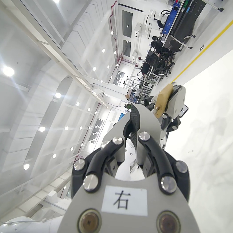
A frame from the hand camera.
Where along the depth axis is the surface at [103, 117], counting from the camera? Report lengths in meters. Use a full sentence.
The surface at [103, 117] lies at roughly 7.56 meters from the camera.
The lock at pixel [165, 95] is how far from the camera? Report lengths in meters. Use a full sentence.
The z-distance from the camera to the lock at pixel [165, 95] is 0.18 meters.
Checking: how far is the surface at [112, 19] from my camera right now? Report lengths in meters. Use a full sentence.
The surface at [112, 19] lies at roughly 5.17 meters from the camera.
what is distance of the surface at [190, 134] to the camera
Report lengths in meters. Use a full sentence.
The distance from the camera to the surface at [190, 134] is 0.38 meters.
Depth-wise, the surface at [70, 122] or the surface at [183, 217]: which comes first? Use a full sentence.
Weighing the surface at [70, 122] against the surface at [183, 217] for camera distance, the nearer is the surface at [183, 217].
